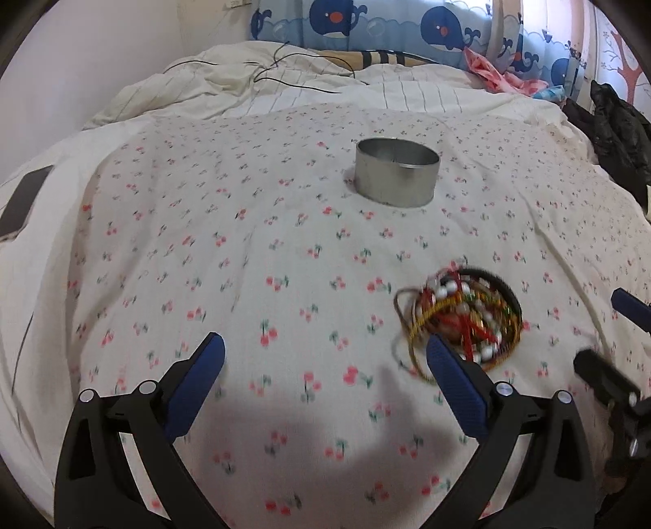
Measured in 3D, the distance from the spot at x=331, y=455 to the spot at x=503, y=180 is 390 mm.
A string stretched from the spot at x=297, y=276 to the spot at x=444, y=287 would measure 114 mm.
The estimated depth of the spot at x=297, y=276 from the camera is 199 mm.
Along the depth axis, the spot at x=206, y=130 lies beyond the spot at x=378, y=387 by 308 mm.
